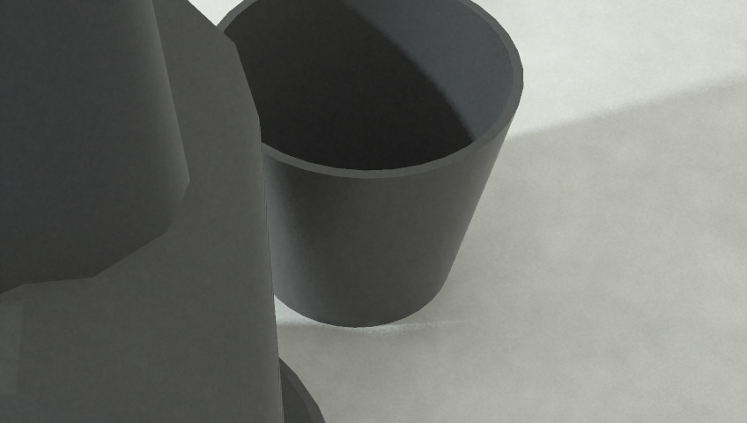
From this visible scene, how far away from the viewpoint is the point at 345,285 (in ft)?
1.253

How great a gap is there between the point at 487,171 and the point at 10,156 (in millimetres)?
199

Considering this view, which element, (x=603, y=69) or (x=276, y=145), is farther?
(x=603, y=69)

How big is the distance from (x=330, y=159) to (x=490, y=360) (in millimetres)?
90

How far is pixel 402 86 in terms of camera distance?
41.8 centimetres

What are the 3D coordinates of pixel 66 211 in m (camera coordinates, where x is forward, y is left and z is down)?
(0.201, 0.048, 0.000)

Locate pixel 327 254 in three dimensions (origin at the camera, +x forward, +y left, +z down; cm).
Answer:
(36.9, 1.3, 1.2)

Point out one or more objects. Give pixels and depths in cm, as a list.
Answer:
- cup [373, 118]: 42.7 cm

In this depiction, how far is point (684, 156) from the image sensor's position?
18.27 inches

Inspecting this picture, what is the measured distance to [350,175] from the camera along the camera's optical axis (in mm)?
337

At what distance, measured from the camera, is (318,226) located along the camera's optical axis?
0.358 meters

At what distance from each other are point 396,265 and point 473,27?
0.251 feet

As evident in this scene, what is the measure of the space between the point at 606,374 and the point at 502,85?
0.095 metres

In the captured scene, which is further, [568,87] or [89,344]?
[568,87]

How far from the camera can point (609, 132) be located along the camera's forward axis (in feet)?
1.545

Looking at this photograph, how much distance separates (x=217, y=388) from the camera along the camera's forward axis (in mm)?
218

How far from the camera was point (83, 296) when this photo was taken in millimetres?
210

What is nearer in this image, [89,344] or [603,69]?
[89,344]
